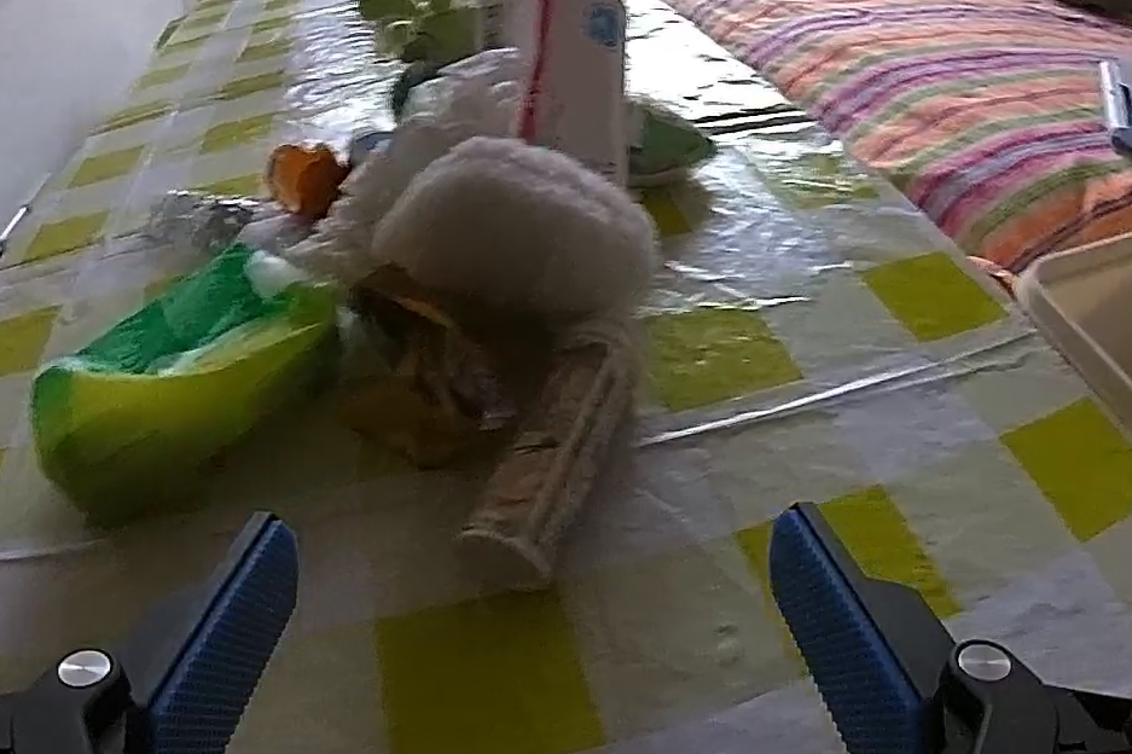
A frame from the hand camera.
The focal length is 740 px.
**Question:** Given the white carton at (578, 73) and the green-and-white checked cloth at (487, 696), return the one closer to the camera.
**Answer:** The green-and-white checked cloth

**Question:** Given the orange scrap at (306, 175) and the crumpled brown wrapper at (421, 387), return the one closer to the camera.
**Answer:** The crumpled brown wrapper

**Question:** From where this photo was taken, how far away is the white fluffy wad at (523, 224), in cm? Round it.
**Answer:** About 23 centimeters

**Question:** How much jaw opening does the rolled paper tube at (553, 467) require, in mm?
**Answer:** About 29 millimeters

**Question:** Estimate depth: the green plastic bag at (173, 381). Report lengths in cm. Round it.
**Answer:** About 23 centimeters

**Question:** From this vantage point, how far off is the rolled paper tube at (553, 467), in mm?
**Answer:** About 212 millimeters

